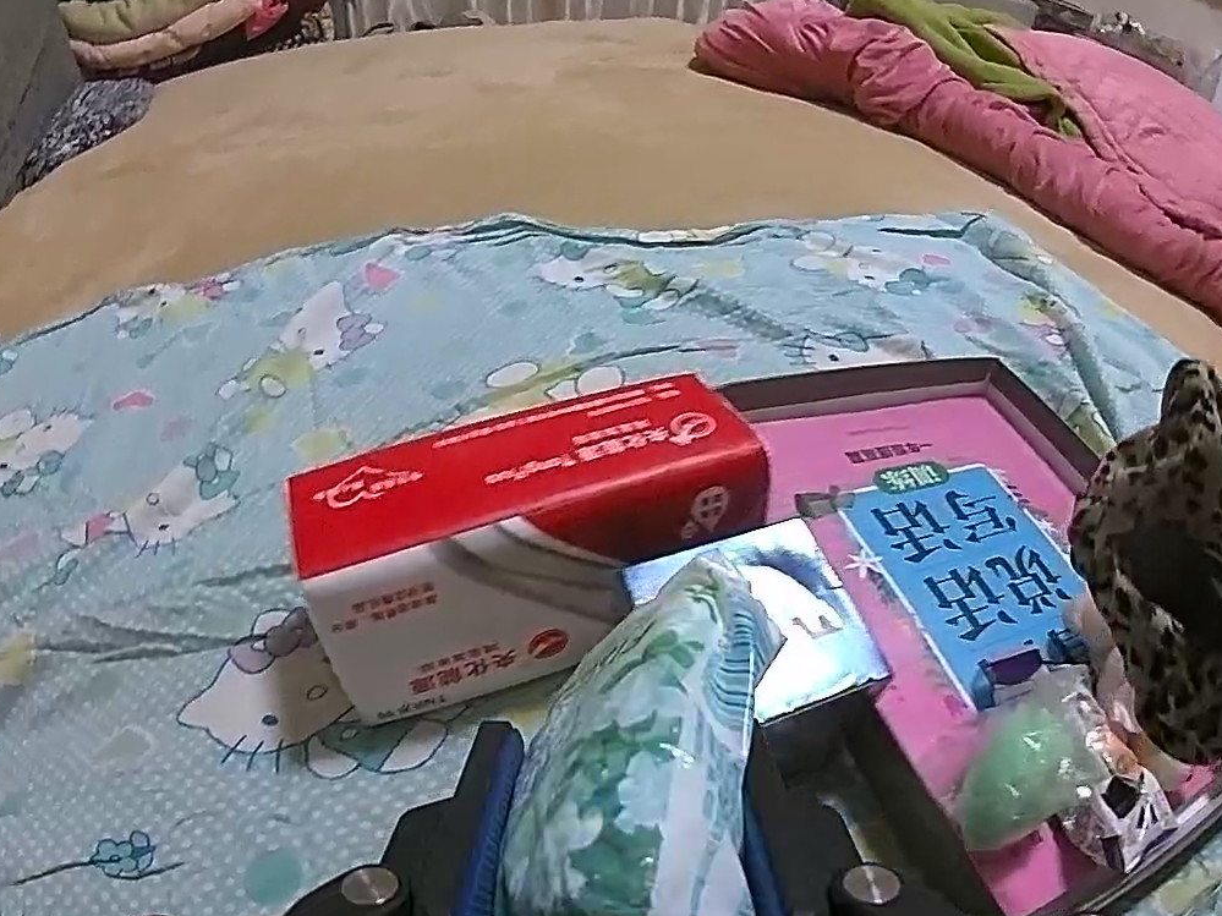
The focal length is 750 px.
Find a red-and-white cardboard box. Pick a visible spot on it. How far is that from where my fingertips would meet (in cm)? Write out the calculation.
Where the fingertips would meet: pixel (622, 745), depth ≈ 13.1 cm
Red-and-white cardboard box: pixel (464, 558), depth ≈ 24.8 cm
Ahead = object depth - fingertip depth = 24.8 - 13.1 = 11.7 cm
Right of the fingertips ≈ -5.3 cm
Down from the fingertips ≈ -3.2 cm
Total distance = √(ahead² + right² + down²) = √(11.7² + (-5.3)² + (-3.2)²) = 13.2 cm
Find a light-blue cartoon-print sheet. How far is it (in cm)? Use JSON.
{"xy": [16, 569], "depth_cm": 31.0}
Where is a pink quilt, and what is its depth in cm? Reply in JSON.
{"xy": [1165, 187], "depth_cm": 67.4}
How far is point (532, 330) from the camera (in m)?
0.486
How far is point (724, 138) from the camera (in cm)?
80.3
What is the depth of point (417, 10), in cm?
210.0
